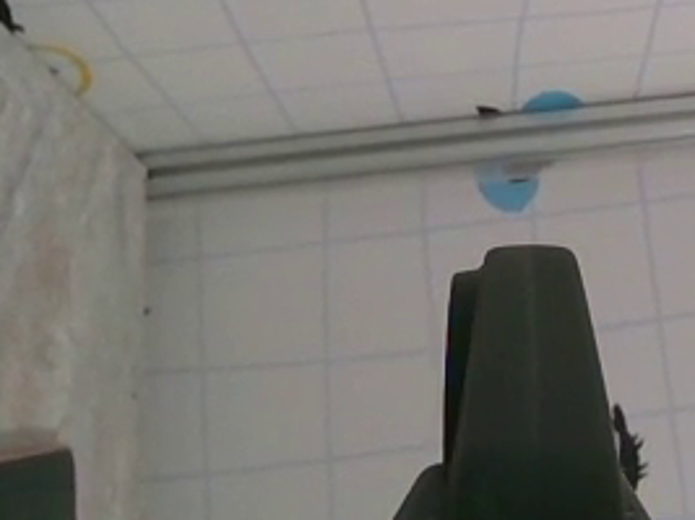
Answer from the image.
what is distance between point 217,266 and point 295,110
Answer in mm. From point 217,266 to point 295,110 it is 143 mm.
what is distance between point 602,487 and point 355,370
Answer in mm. From point 602,487 to point 355,370 it is 706 mm.
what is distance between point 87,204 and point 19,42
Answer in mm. From point 87,204 to point 19,42 it is 115 mm.
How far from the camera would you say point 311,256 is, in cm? From where the picture was taken, point 311,256 is about 80.7 cm away.
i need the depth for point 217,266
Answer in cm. Point 217,266 is at a depth of 81.7 cm.
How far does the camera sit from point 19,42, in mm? The depth of point 19,42 is 583 mm.
